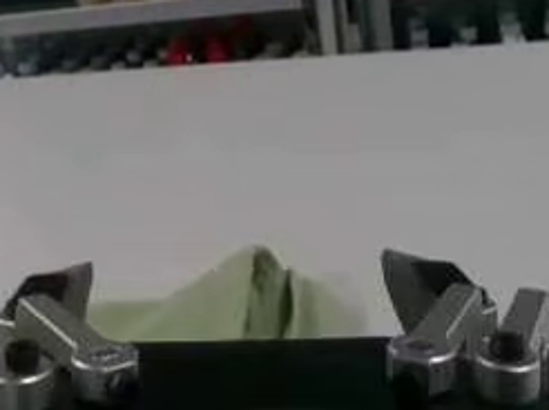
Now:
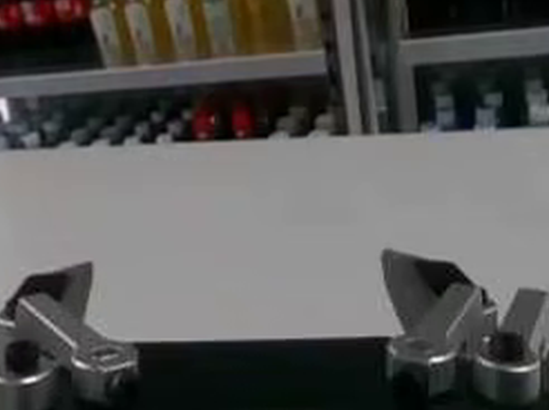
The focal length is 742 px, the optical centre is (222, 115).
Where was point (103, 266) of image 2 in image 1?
[69, 182]
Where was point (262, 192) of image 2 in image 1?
[229, 110]
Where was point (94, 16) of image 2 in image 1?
out of view
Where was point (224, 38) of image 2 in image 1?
out of view
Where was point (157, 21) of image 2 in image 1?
out of view
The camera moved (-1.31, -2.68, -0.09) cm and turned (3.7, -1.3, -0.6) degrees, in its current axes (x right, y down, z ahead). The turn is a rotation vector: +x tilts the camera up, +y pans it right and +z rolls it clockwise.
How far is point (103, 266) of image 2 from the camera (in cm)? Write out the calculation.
Match in image 1: (69, 182)
Lens distortion: small
With the camera's turn undone = (69, 182) rotated by (-3.7, 1.3, 0.6) degrees = (84, 229)
Disparity in y = 229 − 266 = -37 px
Pixels from centre = 229 − 115 = 114 px
Depth = (focal length × move down − pixels from centre × move ahead) ÷ disparity = (742 × (-2.68) − 114 × (-0.09)) ÷ (-37) = (-1988.56 − (-10.26)) ÷ (-37) = -1978.3 ÷ (-37) = 53.5 cm
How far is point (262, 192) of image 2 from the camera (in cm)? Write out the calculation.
Match in image 1: (229, 110)
Lens distortion: small
With the camera's turn undone = (229, 110) rotated by (-3.7, 1.3, 0.6) degrees = (246, 158)
Disparity in y = 158 − 192 = -34 px
Pixels from centre = 158 − 115 = 43 px
Depth = (focal length × move down − pixels from centre × move ahead) ÷ disparity = (742 × (-2.68) − 43 × (-0.09)) ÷ (-34) = (-1988.56 − (-3.87)) ÷ (-34) = -1984.69 ÷ (-34) = 58.4 cm
